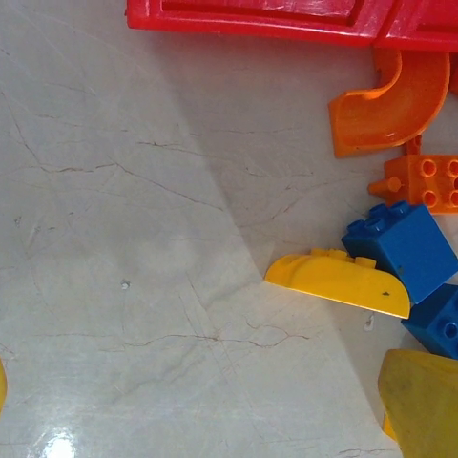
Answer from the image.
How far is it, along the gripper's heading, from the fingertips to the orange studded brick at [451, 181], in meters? 0.120 meters more.
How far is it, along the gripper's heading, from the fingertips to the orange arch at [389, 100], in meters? 0.141 meters more.
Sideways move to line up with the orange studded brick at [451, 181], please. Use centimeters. Approximately 14.0 centimeters right.
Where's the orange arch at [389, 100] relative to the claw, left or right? Hmm, right.
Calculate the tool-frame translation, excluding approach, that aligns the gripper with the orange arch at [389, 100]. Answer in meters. Shift 0.108 meters right and 0.047 meters up.
